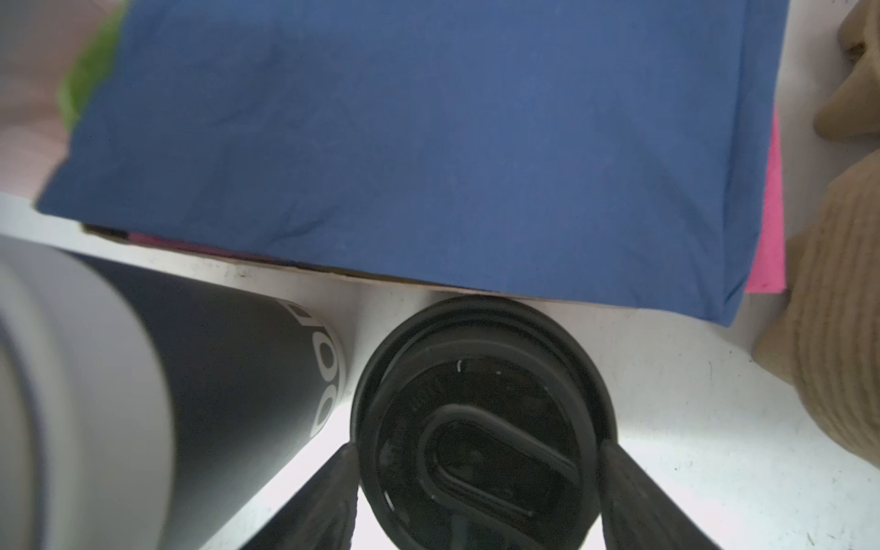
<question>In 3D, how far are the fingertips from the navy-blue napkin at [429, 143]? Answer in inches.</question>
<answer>3.7 inches.</answer>
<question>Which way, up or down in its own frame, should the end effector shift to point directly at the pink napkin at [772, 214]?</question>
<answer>Up.</answer>
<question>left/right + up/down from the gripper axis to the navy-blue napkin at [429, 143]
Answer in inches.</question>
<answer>Left 0.5 inches / up 3.2 inches.</answer>
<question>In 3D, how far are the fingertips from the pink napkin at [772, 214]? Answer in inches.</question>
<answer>4.5 inches.</answer>
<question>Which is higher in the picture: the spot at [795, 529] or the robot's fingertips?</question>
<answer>The robot's fingertips.</answer>
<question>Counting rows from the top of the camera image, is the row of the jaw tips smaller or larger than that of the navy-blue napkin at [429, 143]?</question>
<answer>Larger.</answer>
